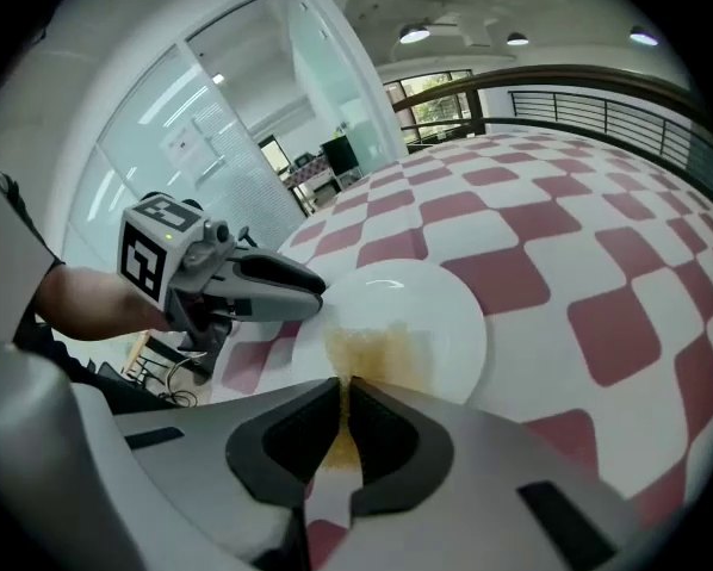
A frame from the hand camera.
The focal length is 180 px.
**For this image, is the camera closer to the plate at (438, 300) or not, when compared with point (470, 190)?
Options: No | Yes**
Yes

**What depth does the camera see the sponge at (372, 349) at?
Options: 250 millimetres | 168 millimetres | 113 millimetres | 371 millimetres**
113 millimetres

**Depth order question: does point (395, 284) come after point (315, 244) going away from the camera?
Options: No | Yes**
No

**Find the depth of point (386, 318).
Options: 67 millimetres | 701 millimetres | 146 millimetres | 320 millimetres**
146 millimetres

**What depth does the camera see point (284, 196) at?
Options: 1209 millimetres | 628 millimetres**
1209 millimetres

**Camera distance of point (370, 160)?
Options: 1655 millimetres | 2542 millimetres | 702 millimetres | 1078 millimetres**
1655 millimetres

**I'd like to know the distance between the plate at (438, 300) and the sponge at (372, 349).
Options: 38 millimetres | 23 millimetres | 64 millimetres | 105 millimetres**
64 millimetres

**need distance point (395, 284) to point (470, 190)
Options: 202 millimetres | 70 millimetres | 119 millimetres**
202 millimetres

